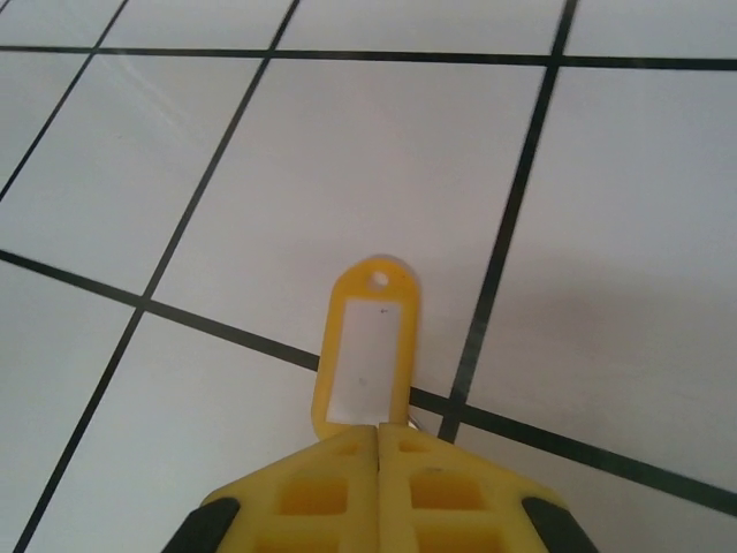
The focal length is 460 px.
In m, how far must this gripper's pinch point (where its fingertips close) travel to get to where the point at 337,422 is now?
0.017

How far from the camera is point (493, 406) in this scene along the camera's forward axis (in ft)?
0.324

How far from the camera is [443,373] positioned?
10.5cm

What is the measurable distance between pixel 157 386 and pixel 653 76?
0.157m

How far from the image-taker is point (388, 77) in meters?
0.144

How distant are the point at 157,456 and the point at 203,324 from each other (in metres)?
0.037

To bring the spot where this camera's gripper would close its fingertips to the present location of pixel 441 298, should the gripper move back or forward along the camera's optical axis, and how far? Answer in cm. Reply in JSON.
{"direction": "forward", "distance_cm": 1.8}

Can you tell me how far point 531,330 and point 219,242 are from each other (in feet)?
0.308

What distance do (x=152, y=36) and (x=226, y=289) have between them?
0.137 metres

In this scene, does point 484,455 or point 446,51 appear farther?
point 446,51

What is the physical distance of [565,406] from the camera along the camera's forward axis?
0.094 metres

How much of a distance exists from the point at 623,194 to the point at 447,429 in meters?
0.069

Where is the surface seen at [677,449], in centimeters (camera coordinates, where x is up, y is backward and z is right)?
(-3.2, -8.6, 5.9)

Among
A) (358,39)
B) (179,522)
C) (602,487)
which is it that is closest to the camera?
(602,487)

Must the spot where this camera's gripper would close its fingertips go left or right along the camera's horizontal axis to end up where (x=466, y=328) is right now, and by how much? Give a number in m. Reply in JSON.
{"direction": "right", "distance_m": 0.021}

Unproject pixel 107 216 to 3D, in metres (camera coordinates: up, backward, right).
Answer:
(0.023, -0.161, -0.093)

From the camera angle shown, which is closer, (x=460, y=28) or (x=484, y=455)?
(x=484, y=455)

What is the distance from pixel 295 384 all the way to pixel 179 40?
0.159 metres

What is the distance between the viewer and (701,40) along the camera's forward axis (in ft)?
0.380

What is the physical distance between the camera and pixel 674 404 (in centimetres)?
8.9

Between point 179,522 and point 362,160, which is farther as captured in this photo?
point 362,160

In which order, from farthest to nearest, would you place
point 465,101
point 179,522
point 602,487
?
point 465,101 → point 179,522 → point 602,487

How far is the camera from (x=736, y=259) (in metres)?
0.095

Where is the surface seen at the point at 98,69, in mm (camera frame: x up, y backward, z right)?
(94, -200, -120)

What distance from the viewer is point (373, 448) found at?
0.078 meters

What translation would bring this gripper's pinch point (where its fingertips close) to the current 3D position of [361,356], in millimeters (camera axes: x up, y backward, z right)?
(16, -19, -4)

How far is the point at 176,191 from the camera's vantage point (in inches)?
6.09
